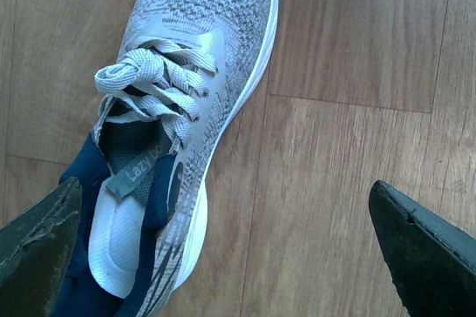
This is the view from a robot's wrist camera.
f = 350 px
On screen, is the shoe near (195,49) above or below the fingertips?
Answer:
Above.
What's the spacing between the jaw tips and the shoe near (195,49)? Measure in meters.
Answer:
0.095 m.
